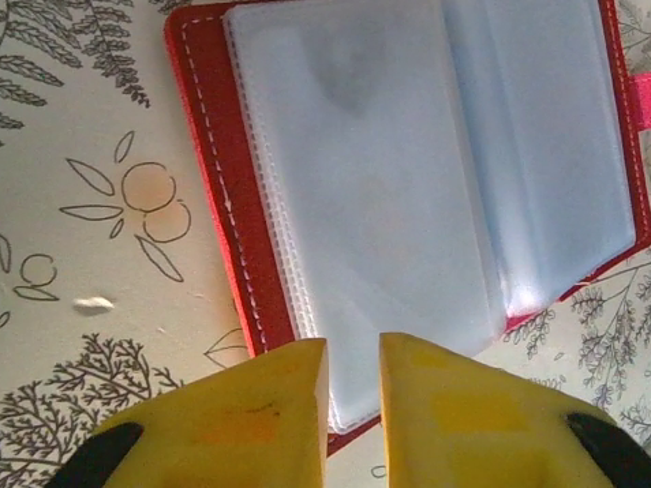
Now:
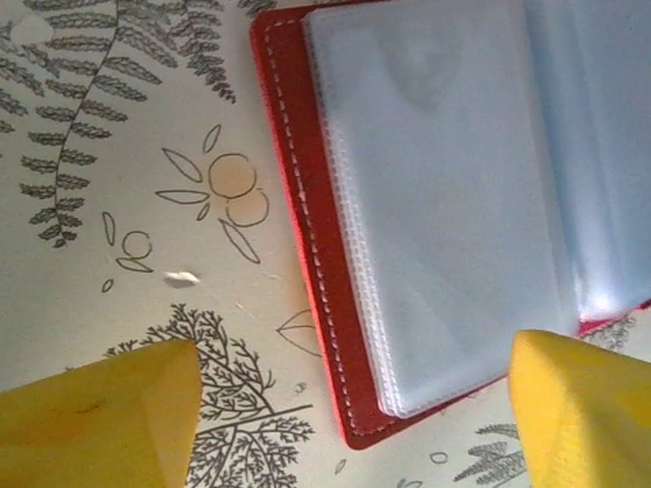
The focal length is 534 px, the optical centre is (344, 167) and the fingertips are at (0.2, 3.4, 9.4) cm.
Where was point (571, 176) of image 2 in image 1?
[492, 176]
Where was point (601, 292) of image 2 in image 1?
[524, 288]
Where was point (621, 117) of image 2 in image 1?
[535, 118]
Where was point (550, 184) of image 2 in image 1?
[475, 184]
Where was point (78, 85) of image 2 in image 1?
out of view
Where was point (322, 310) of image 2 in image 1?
[255, 327]
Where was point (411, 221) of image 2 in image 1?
[343, 227]
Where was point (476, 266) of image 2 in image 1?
[409, 270]
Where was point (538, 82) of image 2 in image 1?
[459, 83]
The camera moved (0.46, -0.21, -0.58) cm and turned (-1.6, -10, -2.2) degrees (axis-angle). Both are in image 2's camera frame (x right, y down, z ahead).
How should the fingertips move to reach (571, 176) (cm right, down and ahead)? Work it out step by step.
Same point in image 1: (492, 176)
Lens distortion: small
Corrected for the turn = (492, 176) rotated by (1.6, 10, 2.2) degrees = (598, 169)
Disparity in x = 598 - 571 = 27 px
Pixels from centre = 598 - 344 = 254 px
Depth = (focal length * move right - pixels from centre * move ahead) / disparity = (534 * 0.46 - 254 * (-0.58)) / 27 = (245.64 - (-147.32)) / 27 = 392.96 / 27 = 14.6 cm
Right of the camera = (x - centre x) * depth / focal length = (571 - 344) * 14.6 / 534 = 6.2 cm
Down from the camera = (y - centre y) * depth / focal length = (176 - 167) * 14.6 / 534 = 0.2 cm
Offset = (right, down, depth) - fingertips = (6.2, 0.2, 14.6) - (0.2, 3.4, 9.4) = (6.0, -3.2, 5.2) cm
Between the fingers? no
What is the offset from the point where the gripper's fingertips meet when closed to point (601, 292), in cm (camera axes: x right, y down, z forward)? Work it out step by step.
Same point in image 1: (524, 288)
Lens distortion: small
Corrected for the turn = (524, 288) rotated by (1.6, 10, 2.2) degrees = (629, 290)
Disparity in x = 629 - 601 = 28 px
Pixels from centre = 629 - 344 = 285 px
Depth = (focal length * move right - pixels from centre * move ahead) / disparity = (534 * 0.46 - 285 * (-0.58)) / 28 = (245.64 - (-165.3)) / 28 = 410.94 / 28 = 14.7 cm
Right of the camera = (x - centre x) * depth / focal length = (601 - 344) * 14.7 / 534 = 7.1 cm
Down from the camera = (y - centre y) * depth / focal length = (292 - 167) * 14.7 / 534 = 3.4 cm
Offset = (right, down, depth) - fingertips = (7.1, 3.4, 14.7) - (0.2, 3.4, 9.4) = (6.9, 0.0, 5.3) cm
Between the fingers? no
